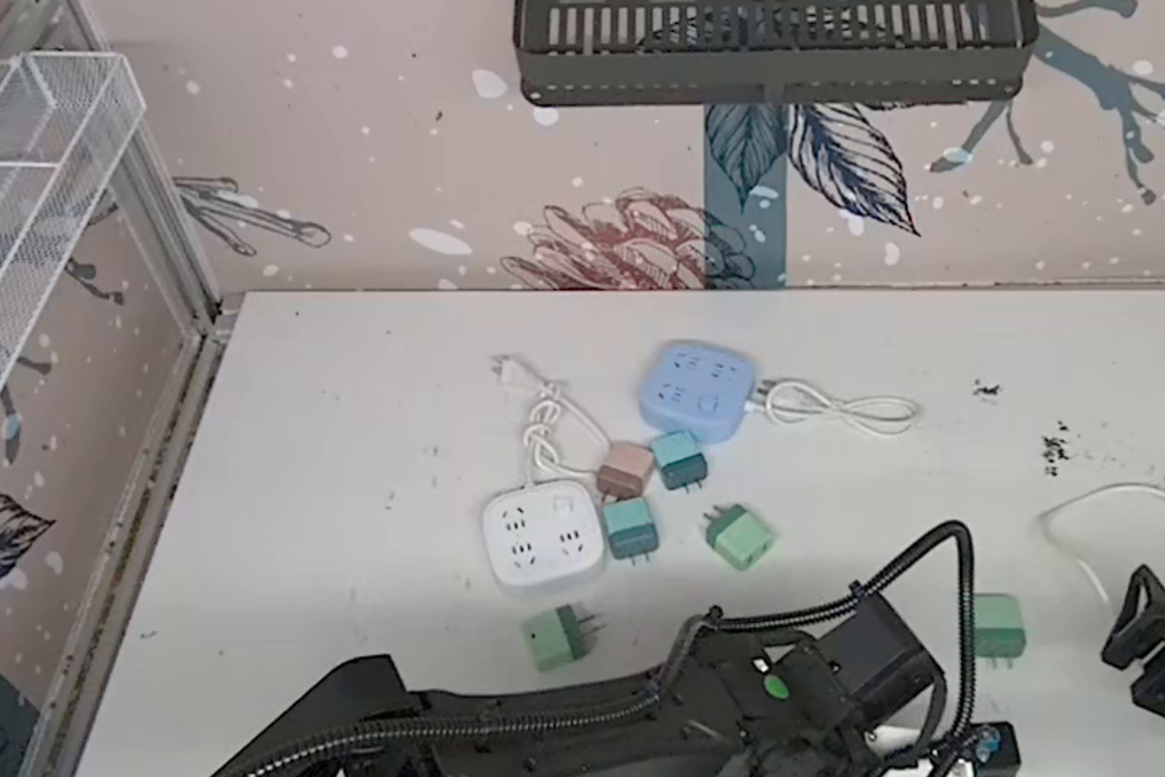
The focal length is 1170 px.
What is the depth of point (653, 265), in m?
1.257
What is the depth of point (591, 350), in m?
1.193
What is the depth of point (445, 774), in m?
0.475
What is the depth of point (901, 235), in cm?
123.1
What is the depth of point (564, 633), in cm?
95.3
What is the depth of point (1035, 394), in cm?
115.2
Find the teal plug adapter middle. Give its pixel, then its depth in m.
(633, 530), 1.024 m
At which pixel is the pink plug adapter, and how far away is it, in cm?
(628, 463), 108.0 cm
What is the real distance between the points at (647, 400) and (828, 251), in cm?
27.5
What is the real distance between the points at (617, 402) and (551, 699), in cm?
61.4
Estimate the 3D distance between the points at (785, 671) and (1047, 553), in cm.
41.3
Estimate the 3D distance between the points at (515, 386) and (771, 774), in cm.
60.9
